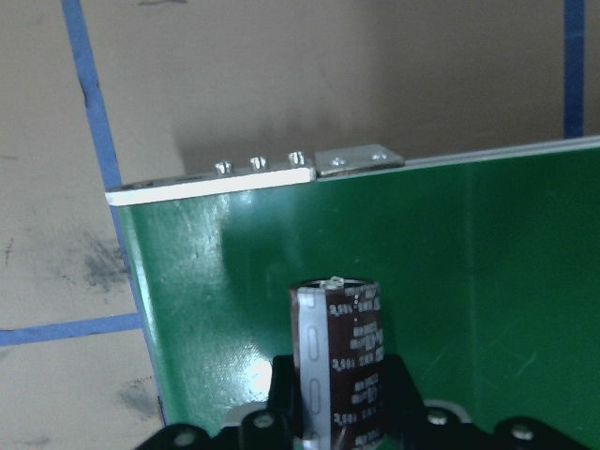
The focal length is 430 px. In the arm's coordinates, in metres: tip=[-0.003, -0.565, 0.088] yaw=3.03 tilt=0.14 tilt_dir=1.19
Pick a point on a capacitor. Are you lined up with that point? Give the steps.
Capacitor: pixel (336, 311)
Going straight down, the gripper lands at: (336, 382)
Gap right in the image ≈ -0.001 m
Gap up in the image ≈ 0.038 m
Image right, in the arm's axes = (cos(yaw), sin(yaw)) = (cos(3.03), sin(3.03)) = (-0.994, 0.111)
Image up, in the arm's axes = (-sin(yaw), cos(yaw)) = (-0.111, -0.994)
Move = gap right × image right + gap up × image up = -0.001 × (-0.994, 0.111) + 0.038 × (-0.111, -0.994) = (-0.003, -0.038) m
Goal = tip + move = (-0.003, -0.565) + (-0.003, -0.038) = (-0.006, -0.603) m
Distance to move = √((-0.003)² + (-0.038)²) = 0.038 m
Lined up (within 0.02 m)? 0.038 ≥ 0.02, so no
